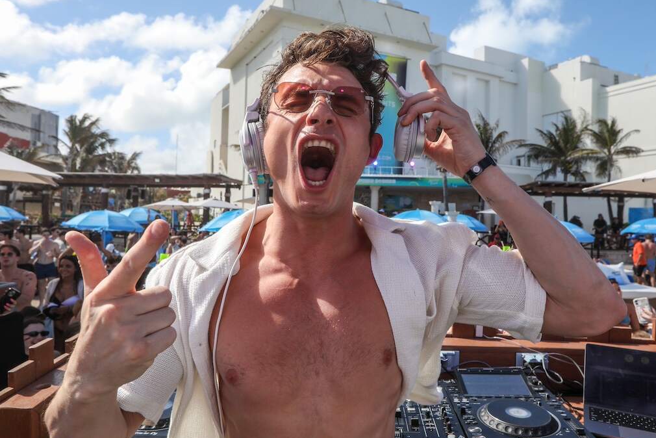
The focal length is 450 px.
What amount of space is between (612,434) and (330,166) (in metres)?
2.01

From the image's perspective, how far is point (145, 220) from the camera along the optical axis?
18.9 meters

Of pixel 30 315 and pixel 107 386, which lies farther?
pixel 30 315

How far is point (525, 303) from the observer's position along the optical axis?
5.03 ft

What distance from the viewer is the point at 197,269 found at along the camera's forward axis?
1.60 m

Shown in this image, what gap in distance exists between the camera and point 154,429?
2.05 meters

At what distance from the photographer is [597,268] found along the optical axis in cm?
151

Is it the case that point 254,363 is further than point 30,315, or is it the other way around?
point 30,315

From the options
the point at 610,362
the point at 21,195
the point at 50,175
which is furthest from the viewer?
the point at 21,195

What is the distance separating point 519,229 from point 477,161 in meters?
0.27

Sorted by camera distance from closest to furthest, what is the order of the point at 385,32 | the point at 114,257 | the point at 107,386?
the point at 107,386 < the point at 114,257 < the point at 385,32

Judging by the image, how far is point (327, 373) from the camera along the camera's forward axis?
5.13 ft

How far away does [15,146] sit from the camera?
119 feet

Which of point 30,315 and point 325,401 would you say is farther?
point 30,315

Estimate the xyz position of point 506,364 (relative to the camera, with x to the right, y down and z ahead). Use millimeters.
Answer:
(1135, 923, 2815)

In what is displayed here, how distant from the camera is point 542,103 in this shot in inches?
1697

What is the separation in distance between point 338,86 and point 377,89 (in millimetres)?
335

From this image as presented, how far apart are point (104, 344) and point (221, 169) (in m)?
47.2

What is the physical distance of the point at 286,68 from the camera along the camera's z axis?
1.90 metres

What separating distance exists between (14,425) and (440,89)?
2.12 meters

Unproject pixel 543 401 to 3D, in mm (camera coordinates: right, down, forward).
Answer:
(1089, 921, 2233)

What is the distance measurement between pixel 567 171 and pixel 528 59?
1564 centimetres

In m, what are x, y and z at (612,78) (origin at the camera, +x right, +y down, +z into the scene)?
(27.19, -13.40, 41.94)
